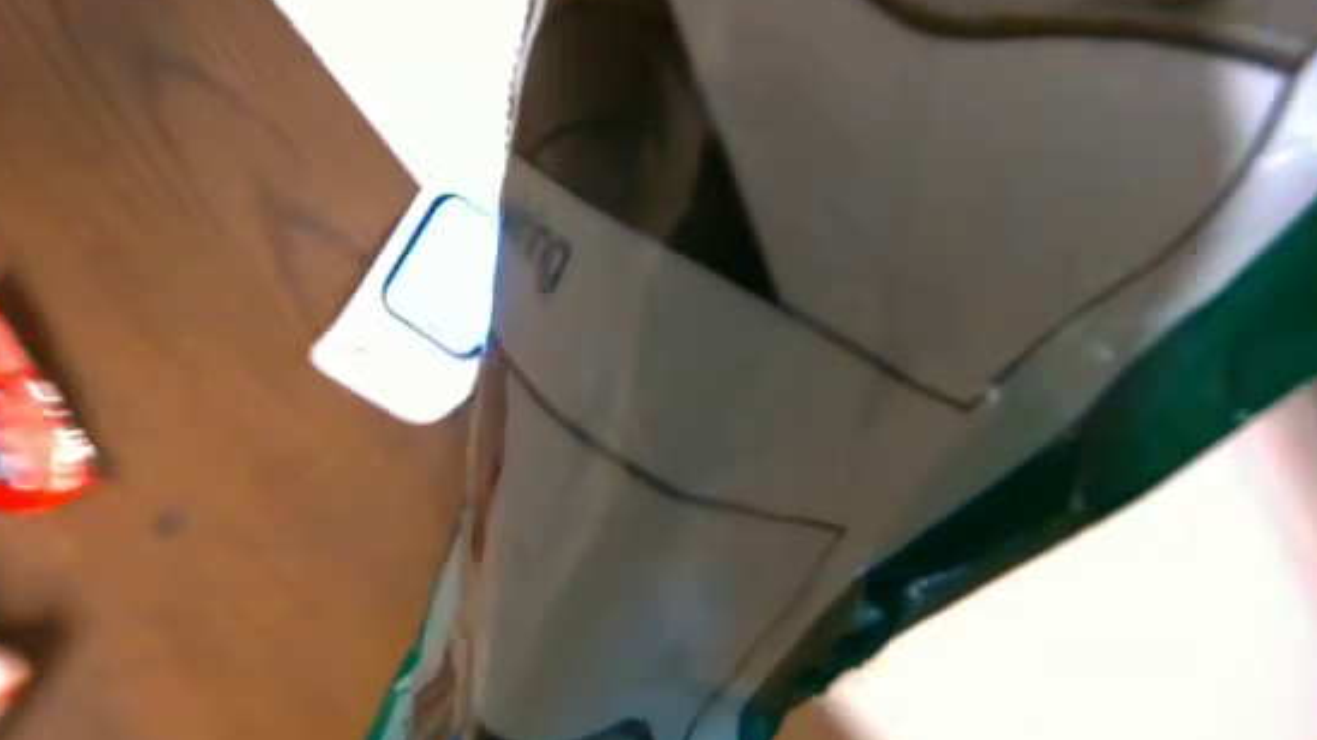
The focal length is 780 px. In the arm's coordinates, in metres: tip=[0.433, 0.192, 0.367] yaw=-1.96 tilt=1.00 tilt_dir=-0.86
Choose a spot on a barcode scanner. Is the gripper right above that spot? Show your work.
Barcode scanner: pixel (443, 282)
Going straight down, the gripper lands at: (133, 700)
Error right in the picture ≈ 0.105 m
Error up in the picture ≈ 0.230 m
Picture right, in the arm's axes = (cos(yaw), sin(yaw)) = (cos(-1.96), sin(-1.96)) = (-0.379, -0.925)
Picture up, in the arm's axes = (-sin(yaw), cos(yaw)) = (0.925, -0.379)
Move = error right × picture right + error up × picture up = 0.105 × (-0.379, -0.925) + 0.230 × (0.925, -0.379) = (0.173, -0.184) m
Target = tip + move = (0.433, 0.192) + (0.173, -0.184) = (0.606, 0.008) m
Distance to move = √(0.173² + (-0.184)²) = 0.253 m
Lined up (within 0.02 m)? 0.253 ≥ 0.02, so no
